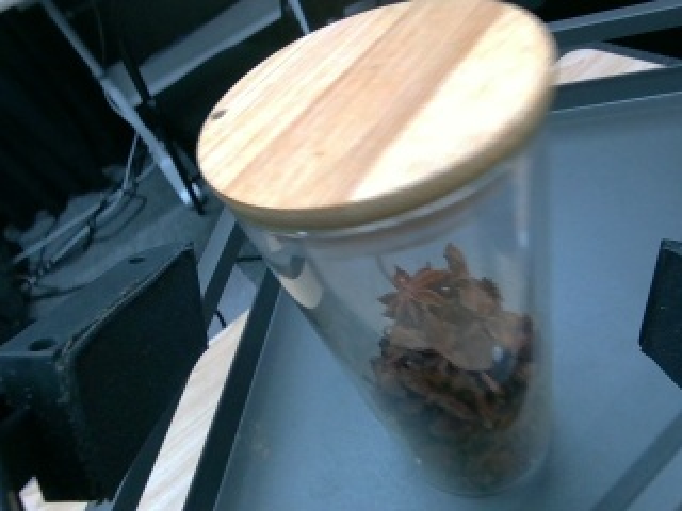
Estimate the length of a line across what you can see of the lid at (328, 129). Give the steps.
Actual size ≈ 6.9 cm
Opposite edges: (202, 172), (552, 55)
Apparent size = sqrt((552 - 202)^2 + (172 - 55)^2) = 369 px
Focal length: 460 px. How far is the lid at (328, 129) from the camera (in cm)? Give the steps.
Depth = focal length * actual size / apparent size = 460 * 6.9 / 369 = 8.6 cm
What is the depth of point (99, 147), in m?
2.04
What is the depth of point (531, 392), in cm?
14.0
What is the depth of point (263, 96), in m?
0.10
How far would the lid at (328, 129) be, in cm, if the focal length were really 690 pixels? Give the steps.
Depth = focal length * actual size / apparent size = 690 * 6.9 / 369 = 12.9 cm
